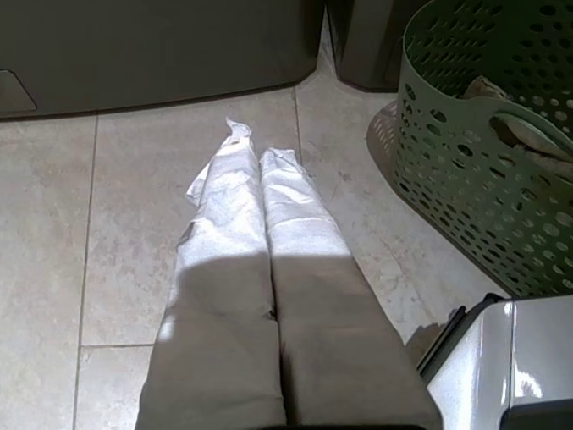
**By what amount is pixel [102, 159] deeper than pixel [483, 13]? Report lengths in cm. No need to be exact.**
Close to 16 centimetres.

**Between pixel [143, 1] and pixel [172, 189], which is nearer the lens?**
It's pixel [143, 1].

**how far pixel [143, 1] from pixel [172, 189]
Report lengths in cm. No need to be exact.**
Looks like 29 centimetres.

